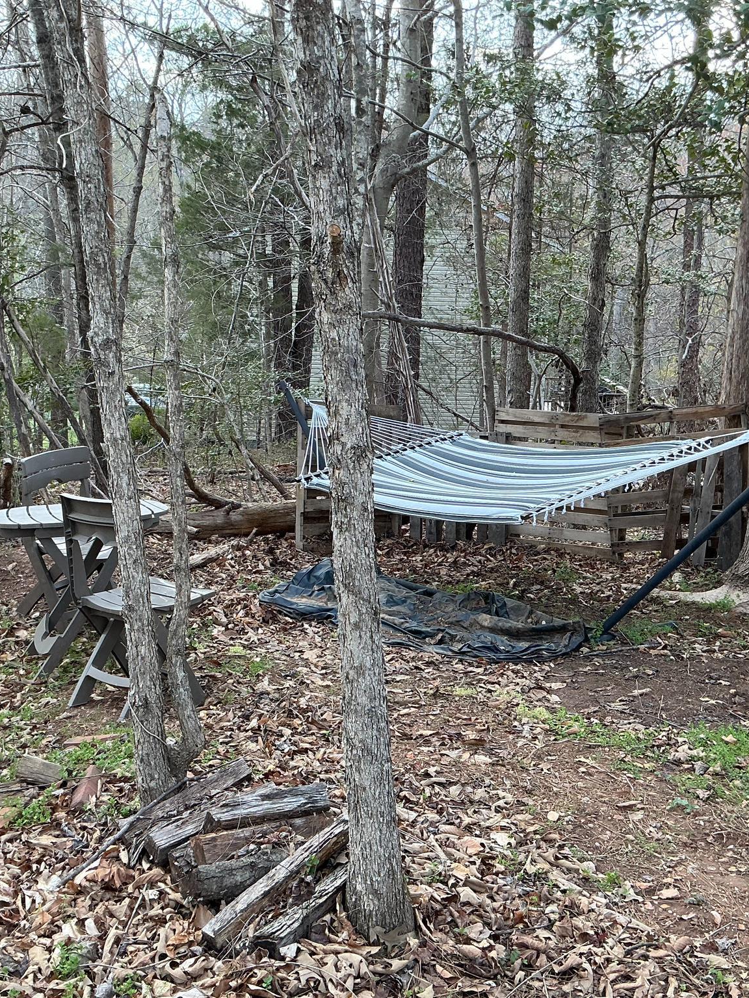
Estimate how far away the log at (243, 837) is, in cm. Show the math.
Edges: (192, 850), (330, 823)
Real size ≈ 37.7 cm
Apparent size = √((330 − 192)² + (850 − 823)²) = 141 px
Focal length ≈ 1080 px
Distance = focal length × real size ÷ apparent size = 1080 × 37.7 ÷ 141 = 288.8 cm
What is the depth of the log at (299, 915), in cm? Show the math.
Edges: (254, 945), (348, 872)
Real size ≈ 28.2 cm
Apparent size = √((348 − 254)² + (945 − 872)²) = 119 px
Distance = focal length × real size ÷ apparent size = 1080 × 28.2 ÷ 119 = 255.9 cm
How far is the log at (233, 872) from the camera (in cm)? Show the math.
Edges: (179, 882), (287, 855)
Real size ≈ 27.7 cm
Apparent size = √((287 − 179)² + (882 − 855)²) = 111 px
Distance = focal length × real size ÷ apparent size = 1080 × 27.7 ÷ 111 = 269.5 cm
